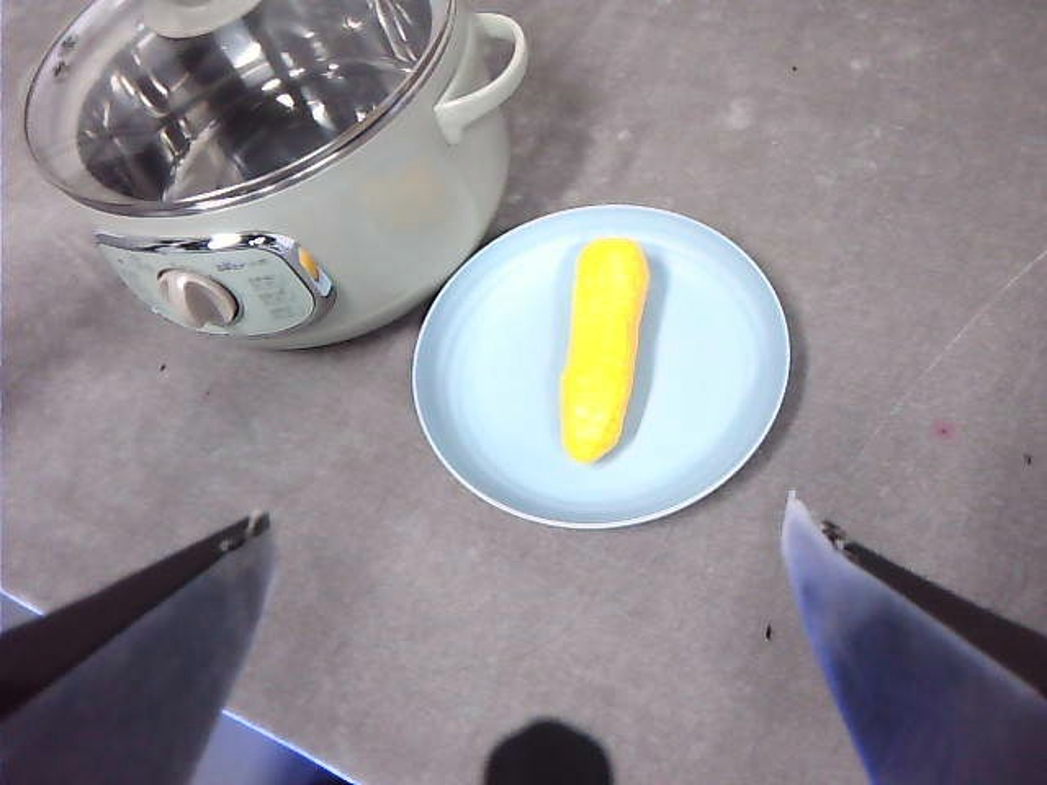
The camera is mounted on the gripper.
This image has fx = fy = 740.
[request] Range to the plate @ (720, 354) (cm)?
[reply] The depth is 39.7 centimetres.
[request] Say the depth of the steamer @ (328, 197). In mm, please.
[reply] It's roughly 348 millimetres from the lens.
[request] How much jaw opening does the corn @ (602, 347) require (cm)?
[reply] Looks like 3.6 centimetres.
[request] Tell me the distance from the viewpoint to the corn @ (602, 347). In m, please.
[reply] I'd estimate 0.375 metres.
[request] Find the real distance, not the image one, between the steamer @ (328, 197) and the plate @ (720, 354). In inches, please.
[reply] Estimated: 8.5 inches.
